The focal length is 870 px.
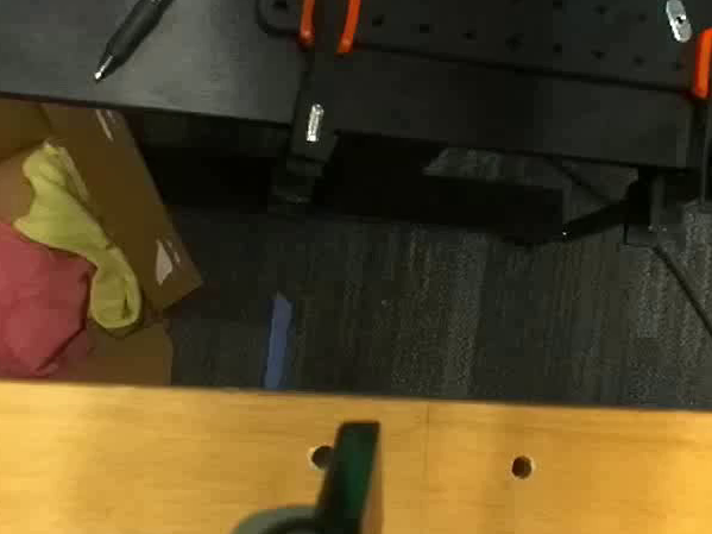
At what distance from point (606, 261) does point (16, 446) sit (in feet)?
3.980

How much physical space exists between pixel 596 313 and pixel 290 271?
19.62 inches

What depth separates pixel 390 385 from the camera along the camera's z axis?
4.428 feet

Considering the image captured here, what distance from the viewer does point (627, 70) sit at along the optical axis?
0.511 m

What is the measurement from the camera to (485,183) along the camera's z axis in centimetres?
134.0

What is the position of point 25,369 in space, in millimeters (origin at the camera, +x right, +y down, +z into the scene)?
(-424, 135, 1175)

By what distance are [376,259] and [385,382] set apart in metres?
0.191

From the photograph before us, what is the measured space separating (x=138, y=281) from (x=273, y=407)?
81.6cm

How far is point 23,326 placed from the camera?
3.876 feet

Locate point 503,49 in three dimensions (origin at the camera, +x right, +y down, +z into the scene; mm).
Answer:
(85, -124, 502)

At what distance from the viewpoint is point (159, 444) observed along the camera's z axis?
32.6 cm

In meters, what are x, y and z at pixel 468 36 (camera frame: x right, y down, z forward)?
(0.065, -0.131, 0.502)

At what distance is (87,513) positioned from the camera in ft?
1.050

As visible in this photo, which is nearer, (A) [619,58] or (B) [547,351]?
(A) [619,58]

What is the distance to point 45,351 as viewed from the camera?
3.873 feet

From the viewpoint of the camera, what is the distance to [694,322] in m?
1.419

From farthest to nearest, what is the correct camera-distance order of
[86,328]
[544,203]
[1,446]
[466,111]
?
[544,203] > [86,328] > [466,111] > [1,446]

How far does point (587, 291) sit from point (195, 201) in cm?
63.1

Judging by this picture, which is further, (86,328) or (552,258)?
(552,258)

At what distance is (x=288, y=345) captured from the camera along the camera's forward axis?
133.5 cm

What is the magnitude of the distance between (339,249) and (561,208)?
13.92 inches

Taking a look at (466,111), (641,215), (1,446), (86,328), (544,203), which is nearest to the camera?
(1,446)
